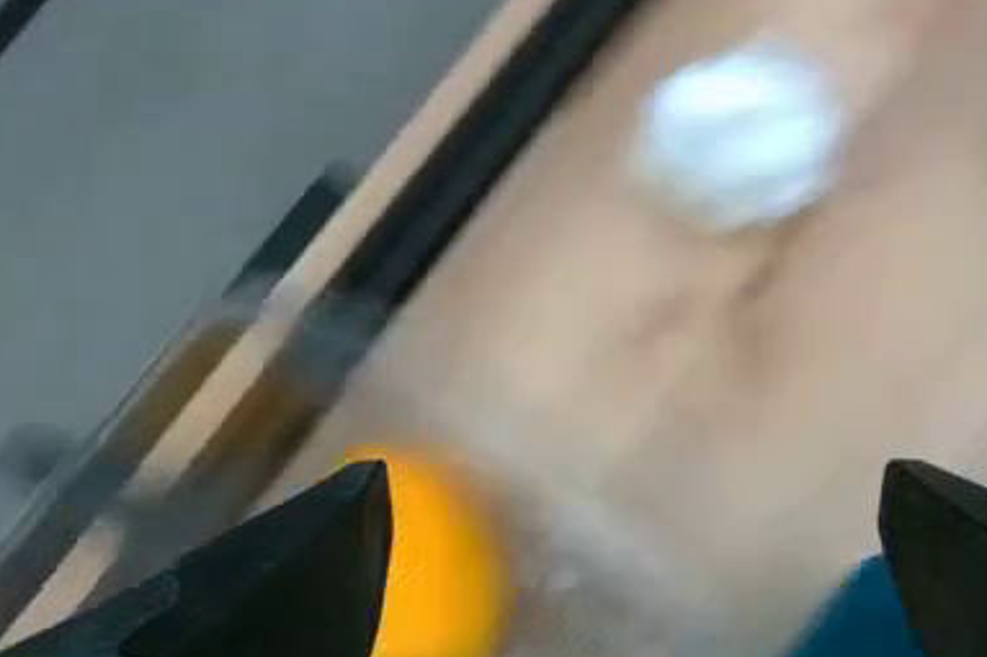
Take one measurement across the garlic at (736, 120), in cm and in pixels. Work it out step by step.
True span ≈ 5.6 cm
Opposite edges: (720, 54), (762, 224)
Span in the image = √((762 − 720)² + (224 − 54)²) = 175 px
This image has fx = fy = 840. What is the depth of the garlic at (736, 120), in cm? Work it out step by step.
Distance = focal length × true span ÷ span in the image = 840 × 5.6 ÷ 175 = 26.9 cm
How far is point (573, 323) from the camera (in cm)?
29.5
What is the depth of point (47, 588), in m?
0.270
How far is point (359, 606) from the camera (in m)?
0.095
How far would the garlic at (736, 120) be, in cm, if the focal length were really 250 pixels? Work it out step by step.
Distance = focal length × true span ÷ span in the image = 250 × 5.6 ÷ 175 = 8.0 cm
